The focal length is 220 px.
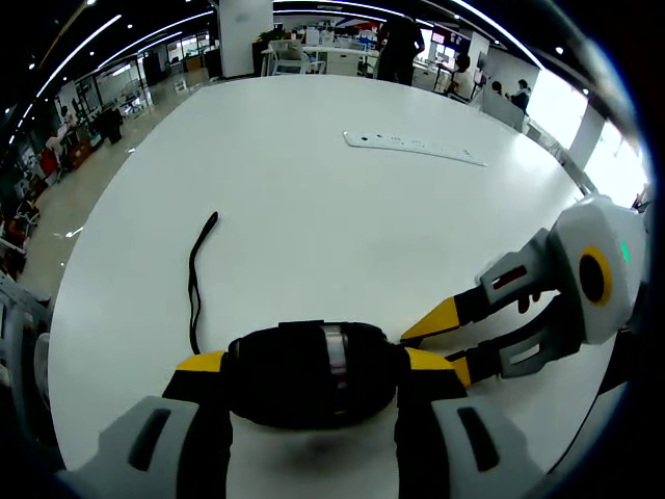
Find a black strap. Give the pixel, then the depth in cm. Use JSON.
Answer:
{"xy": [193, 267], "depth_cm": 17.3}

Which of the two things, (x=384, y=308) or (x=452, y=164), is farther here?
(x=452, y=164)

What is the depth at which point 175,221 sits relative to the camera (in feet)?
0.670

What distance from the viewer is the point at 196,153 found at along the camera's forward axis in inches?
11.10

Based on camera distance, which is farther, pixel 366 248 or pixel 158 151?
pixel 158 151

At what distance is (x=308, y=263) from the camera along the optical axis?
0.613 feet

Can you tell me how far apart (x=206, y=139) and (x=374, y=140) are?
0.937 feet

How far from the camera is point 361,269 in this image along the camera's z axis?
0.187 meters

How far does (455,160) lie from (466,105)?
77.5 centimetres

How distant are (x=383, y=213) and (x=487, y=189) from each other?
232 millimetres

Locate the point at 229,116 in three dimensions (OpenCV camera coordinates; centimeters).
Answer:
(-19.1, -27.9, 36.2)

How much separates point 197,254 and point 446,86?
3.553m

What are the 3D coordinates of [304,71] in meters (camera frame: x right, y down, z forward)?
(-0.193, -2.075, 1.884)

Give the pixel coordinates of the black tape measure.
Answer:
(301, 393)

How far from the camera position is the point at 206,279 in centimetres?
17.2

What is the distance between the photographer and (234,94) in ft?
1.543

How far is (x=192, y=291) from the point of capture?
0.163 meters

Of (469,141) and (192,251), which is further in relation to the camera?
(469,141)

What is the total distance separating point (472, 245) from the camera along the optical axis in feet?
0.692
